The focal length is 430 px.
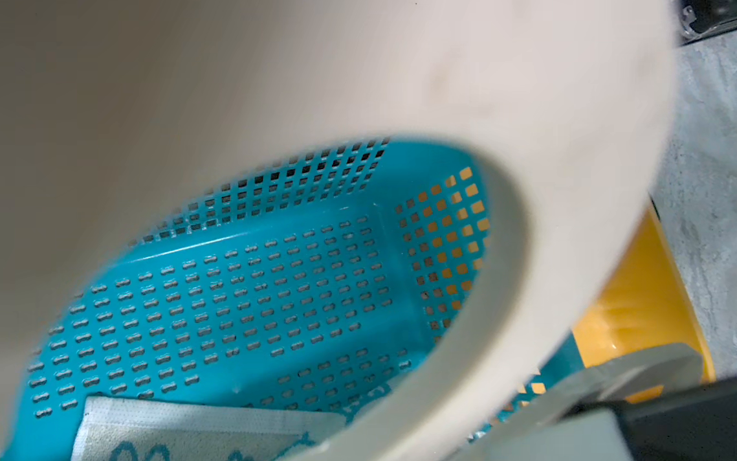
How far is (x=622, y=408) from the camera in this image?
6.9 cm

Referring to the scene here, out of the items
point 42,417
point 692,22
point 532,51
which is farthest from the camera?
point 692,22

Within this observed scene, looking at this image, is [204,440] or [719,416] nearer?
[719,416]

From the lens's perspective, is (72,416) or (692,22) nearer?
(72,416)

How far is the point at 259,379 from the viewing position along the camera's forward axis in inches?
11.69

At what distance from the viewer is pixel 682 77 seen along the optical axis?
514 millimetres

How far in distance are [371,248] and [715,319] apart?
0.339 m

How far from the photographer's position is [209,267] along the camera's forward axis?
0.299 m

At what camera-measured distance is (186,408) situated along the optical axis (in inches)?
10.73

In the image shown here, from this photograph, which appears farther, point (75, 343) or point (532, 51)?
point (75, 343)

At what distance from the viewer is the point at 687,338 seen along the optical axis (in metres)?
0.360

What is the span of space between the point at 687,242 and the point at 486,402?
480 millimetres

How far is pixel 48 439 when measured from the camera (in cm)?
24.4

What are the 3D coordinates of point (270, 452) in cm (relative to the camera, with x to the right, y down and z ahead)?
(-6.8, 14.1, 28.8)

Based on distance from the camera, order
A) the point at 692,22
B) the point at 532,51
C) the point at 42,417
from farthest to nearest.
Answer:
the point at 692,22 > the point at 42,417 > the point at 532,51

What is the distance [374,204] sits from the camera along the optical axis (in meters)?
0.353

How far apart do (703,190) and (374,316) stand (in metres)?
0.368

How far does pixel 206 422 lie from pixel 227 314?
0.068 metres

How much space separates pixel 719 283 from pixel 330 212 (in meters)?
0.383

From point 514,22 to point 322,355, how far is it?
0.295 meters

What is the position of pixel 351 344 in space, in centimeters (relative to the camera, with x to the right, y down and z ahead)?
(-1.6, 7.9, 32.6)

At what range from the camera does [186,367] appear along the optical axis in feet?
0.937

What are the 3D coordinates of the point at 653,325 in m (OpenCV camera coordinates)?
(0.215, 0.069, 0.379)
